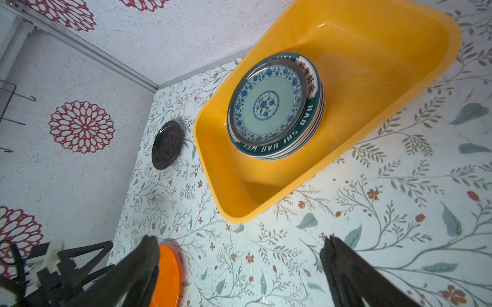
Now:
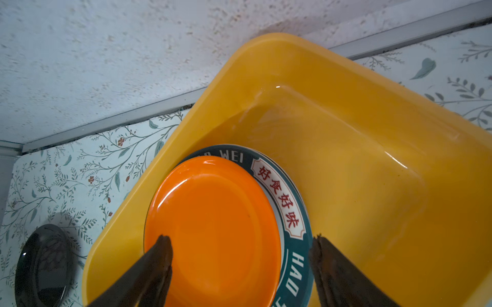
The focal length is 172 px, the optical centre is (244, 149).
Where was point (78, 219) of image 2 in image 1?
[185, 120]
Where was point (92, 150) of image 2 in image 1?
[198, 82]
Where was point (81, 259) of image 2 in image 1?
[185, 140]
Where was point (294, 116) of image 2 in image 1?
[333, 43]
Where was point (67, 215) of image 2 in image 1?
[180, 118]
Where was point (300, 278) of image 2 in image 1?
[310, 116]
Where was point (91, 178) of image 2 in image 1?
[196, 97]
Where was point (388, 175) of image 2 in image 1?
[394, 73]
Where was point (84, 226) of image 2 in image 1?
[189, 123]
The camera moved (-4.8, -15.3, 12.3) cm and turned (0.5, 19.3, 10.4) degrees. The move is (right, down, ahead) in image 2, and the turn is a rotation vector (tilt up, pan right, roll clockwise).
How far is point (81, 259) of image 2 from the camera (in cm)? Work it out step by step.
Match in image 1: (185, 140)
Lens distortion: small, but non-square pixels can throw off triangulation
Estimated depth ≈ 30.0 cm
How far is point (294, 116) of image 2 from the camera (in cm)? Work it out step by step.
Match in image 1: (333, 43)
Lens distortion: small, but non-square pixels can throw off triangulation
Estimated depth ≈ 21.7 cm
